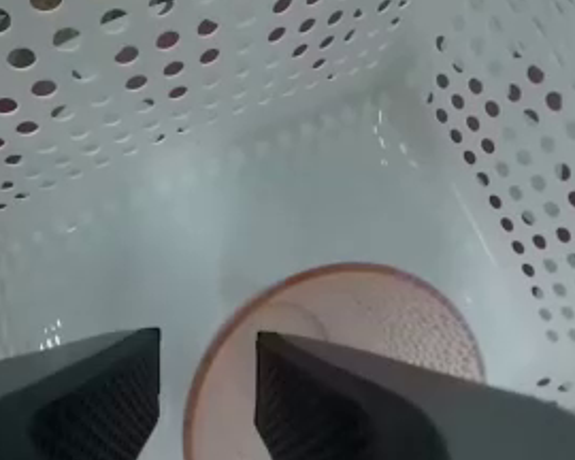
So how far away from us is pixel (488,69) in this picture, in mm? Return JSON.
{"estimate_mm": 173}
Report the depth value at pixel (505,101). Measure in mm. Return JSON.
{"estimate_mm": 176}
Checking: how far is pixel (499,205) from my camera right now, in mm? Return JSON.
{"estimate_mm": 222}
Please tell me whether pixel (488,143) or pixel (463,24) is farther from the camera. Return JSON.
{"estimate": "pixel (488,143)"}
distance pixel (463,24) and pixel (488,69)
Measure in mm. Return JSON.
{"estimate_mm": 31}
